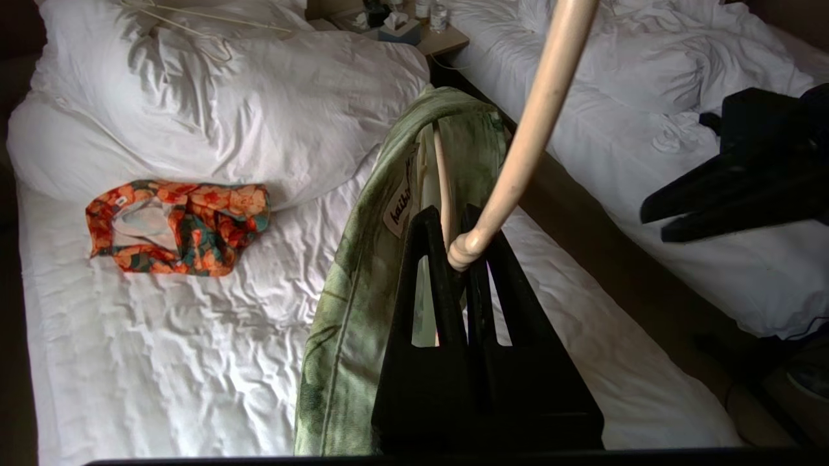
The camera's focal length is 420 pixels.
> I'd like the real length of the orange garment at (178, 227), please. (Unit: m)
0.446
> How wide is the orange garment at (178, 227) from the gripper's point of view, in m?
0.225
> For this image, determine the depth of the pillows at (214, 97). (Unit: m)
0.979
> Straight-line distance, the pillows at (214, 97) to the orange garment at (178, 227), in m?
0.316
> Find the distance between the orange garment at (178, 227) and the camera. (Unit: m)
0.963
